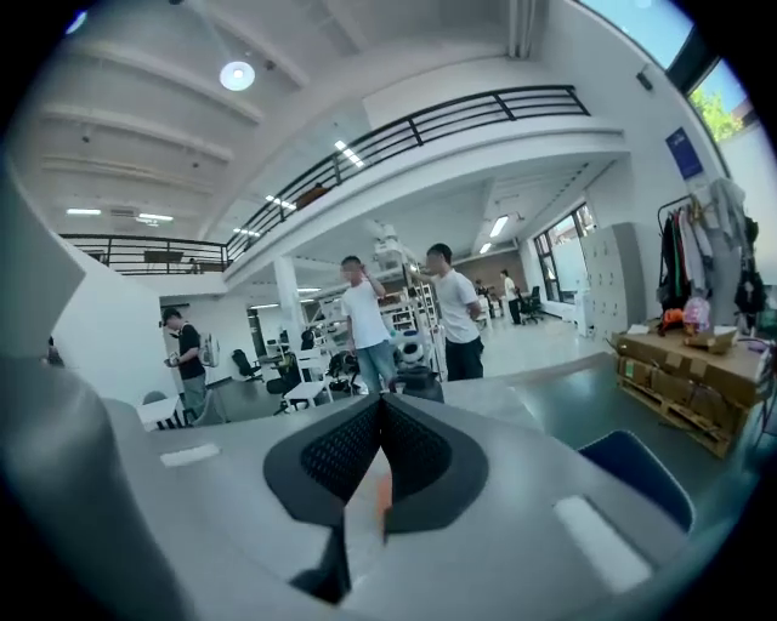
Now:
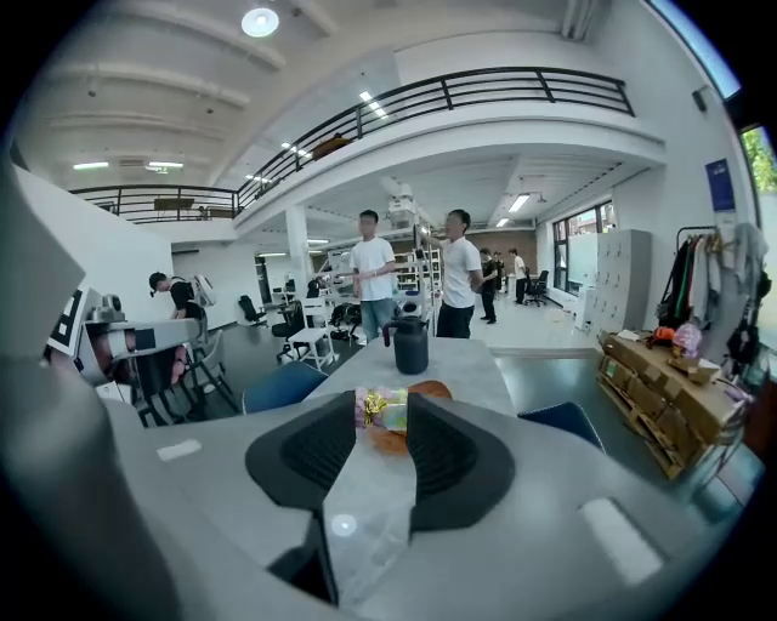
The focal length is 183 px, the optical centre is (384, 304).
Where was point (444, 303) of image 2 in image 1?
[448, 340]
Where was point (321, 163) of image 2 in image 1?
[304, 212]
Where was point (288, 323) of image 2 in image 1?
[283, 378]
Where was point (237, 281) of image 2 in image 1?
[230, 335]
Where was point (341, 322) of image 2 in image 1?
[340, 371]
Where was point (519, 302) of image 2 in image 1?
[516, 323]
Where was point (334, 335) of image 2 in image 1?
[334, 386]
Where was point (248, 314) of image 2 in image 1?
[242, 369]
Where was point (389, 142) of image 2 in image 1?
[367, 185]
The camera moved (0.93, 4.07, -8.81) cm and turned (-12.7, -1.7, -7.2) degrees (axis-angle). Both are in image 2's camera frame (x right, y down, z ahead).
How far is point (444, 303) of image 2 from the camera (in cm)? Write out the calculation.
In image 1: (448, 340)
Lens distortion: small
Without the rotation = (448, 340) rotated by (12.7, 1.7, 7.2) degrees = (450, 307)
Disparity in x = 450 - 444 = 6 px, too small to triangulate
Depth by eye ≈ 160.0 cm
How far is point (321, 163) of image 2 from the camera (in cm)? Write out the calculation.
In image 1: (304, 212)
Lens distortion: too large to triangulate
Depth by eye ≈ 212.0 cm
